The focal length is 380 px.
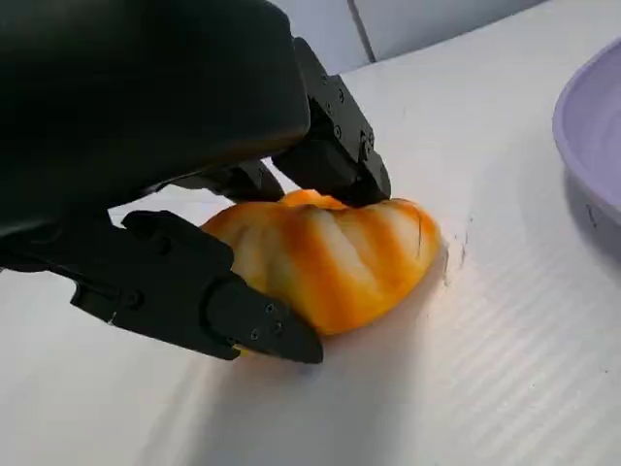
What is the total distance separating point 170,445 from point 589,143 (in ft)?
0.670

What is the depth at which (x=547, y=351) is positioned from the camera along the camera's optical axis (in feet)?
0.373

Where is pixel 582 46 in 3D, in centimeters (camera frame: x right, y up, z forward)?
(16.7, 11.8, 23.6)

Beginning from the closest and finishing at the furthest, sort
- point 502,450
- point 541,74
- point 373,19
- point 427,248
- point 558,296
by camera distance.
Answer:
point 502,450 → point 558,296 → point 427,248 → point 541,74 → point 373,19

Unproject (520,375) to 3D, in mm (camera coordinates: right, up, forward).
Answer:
(61, -42, 112)

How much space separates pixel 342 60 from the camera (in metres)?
0.411

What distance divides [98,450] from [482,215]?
0.200 meters

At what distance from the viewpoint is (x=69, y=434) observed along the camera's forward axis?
183mm

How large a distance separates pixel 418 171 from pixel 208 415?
16.3cm

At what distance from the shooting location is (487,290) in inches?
5.51

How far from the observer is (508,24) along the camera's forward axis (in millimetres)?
316

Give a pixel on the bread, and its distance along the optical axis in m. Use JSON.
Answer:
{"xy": [330, 258], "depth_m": 0.131}

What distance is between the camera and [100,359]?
0.223m

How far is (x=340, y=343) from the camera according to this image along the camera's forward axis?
6.02 inches

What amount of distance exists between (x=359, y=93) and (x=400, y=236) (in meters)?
0.254

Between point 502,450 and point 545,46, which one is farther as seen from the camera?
point 545,46

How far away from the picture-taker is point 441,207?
0.187 m

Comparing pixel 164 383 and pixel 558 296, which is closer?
pixel 558 296
